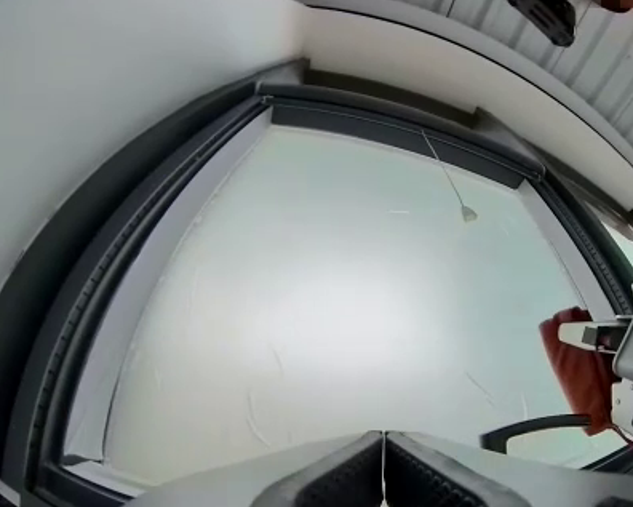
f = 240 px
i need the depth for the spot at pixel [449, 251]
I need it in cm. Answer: 37 cm.
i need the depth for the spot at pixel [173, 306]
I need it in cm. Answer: 28 cm.
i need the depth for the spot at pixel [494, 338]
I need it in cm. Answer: 25 cm.
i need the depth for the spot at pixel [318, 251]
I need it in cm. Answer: 34 cm.
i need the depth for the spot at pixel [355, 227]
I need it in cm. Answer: 39 cm.
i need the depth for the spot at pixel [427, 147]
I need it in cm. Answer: 62 cm.
